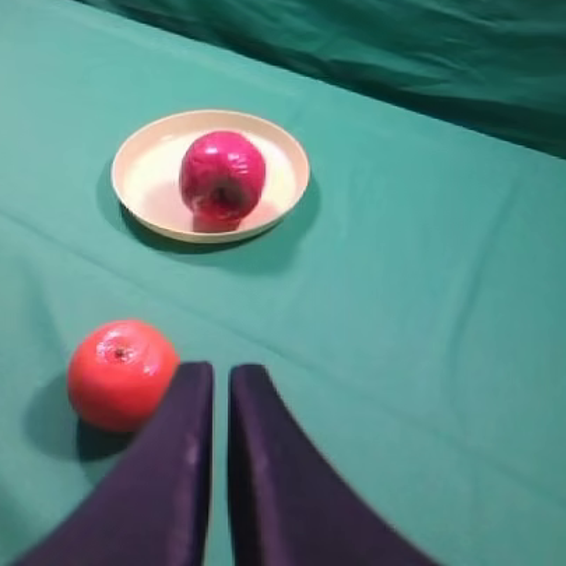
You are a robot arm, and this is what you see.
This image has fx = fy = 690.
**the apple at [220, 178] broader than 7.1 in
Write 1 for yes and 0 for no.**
0

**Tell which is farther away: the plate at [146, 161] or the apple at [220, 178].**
The plate is farther.

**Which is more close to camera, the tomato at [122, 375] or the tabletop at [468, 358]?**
The tomato is closest.

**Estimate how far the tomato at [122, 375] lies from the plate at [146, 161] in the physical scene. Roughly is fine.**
Just about 11 in.

